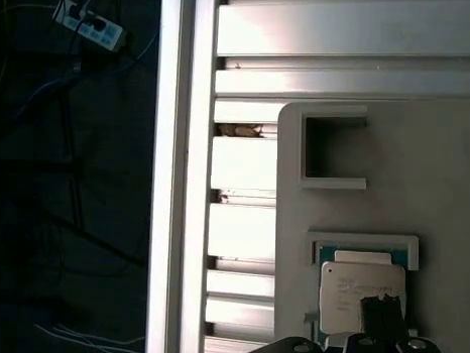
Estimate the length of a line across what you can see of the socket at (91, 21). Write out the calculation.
Physical size ≈ 8.0 cm
Opposite edges: (84, 36), (96, 14)
Size in the image = √((96 − 84)² + (36 − 14)²) = 25 px
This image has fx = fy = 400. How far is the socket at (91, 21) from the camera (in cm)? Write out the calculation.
Depth = focal length × physical size ÷ size in the image = 400 × 8.0 ÷ 25 = 128.0 cm
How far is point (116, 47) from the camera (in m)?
1.231
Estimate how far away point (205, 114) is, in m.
0.236
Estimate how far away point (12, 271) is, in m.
1.316
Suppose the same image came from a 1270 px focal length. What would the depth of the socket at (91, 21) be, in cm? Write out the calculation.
Depth = focal length × physical size ÷ size in the image = 1270 × 8.0 ÷ 25 = 406.4 cm
